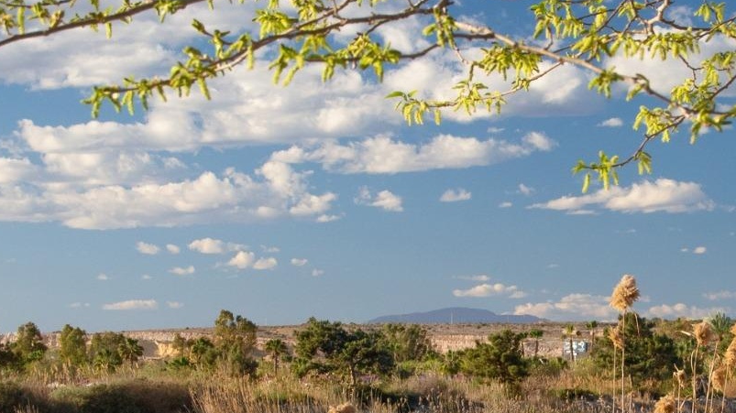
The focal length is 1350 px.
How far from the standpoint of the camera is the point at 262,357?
104 ft

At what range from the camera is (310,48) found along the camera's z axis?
3.25 m

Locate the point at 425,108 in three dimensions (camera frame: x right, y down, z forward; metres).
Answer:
(0.18, -0.29, 4.07)

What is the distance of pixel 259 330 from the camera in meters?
66.0

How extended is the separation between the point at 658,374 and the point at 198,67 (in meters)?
18.9

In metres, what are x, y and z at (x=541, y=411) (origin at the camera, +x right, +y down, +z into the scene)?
(2.15, 2.55, 16.62)

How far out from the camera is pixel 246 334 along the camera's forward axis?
28.2 metres

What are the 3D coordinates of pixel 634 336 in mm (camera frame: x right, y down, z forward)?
(1068, 521, 5337)

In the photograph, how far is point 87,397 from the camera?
1818 centimetres

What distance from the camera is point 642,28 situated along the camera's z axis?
3.75 m

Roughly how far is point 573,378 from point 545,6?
63.8ft

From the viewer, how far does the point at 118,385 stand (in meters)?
18.6

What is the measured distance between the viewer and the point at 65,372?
23597mm

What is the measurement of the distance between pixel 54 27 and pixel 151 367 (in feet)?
73.3

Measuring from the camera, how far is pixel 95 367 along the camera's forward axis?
25.3 m
